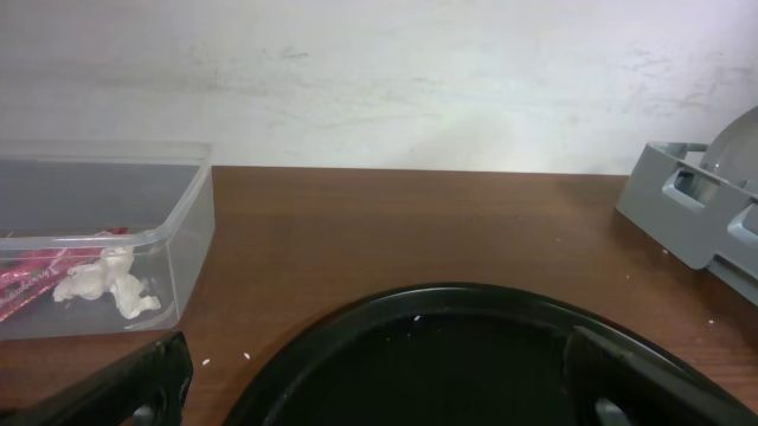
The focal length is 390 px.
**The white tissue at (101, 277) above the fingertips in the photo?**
Yes.

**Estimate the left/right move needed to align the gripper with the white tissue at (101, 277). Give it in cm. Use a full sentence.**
The left/right gap between the gripper fingers and the white tissue at (101, 277) measures 19.6 centimeters left.

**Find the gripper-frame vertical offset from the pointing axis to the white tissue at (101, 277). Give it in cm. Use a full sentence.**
In gripper coordinates, the vertical correction needed to align with the white tissue at (101, 277) is 8.6 centimeters down.

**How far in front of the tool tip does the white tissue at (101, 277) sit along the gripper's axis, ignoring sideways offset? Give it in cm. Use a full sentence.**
Moving straight along its axis, the tool tip reaches the level of the white tissue at (101, 277) after 15.0 centimeters.

